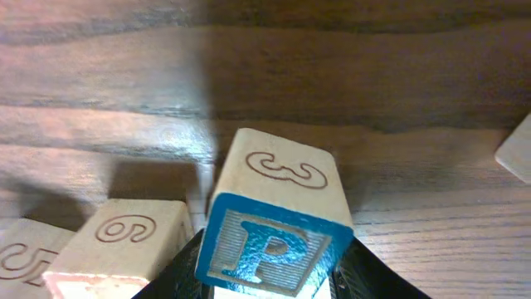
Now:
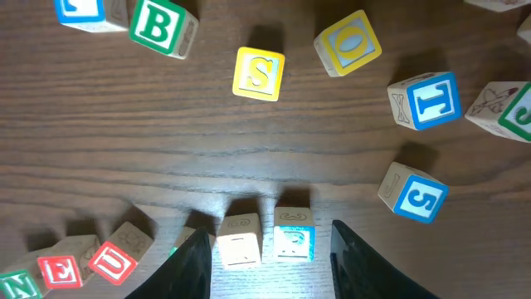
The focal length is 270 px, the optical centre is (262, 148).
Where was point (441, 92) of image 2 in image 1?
out of view
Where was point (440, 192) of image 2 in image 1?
out of view
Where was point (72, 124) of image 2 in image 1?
out of view
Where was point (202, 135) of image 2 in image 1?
out of view
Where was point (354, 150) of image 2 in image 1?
[457, 18]
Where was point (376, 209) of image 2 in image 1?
[476, 195]
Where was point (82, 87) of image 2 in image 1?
out of view
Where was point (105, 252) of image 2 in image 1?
out of view
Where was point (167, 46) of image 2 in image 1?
out of view
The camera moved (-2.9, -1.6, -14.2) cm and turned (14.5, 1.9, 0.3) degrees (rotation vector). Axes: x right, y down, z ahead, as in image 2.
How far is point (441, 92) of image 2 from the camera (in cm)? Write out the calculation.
In image 1: out of view, so can't triangulate
Depth by eye ≈ 16.8 cm
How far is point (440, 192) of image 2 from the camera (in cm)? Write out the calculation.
In image 1: out of view, so can't triangulate
Depth by eye ≈ 18.4 cm
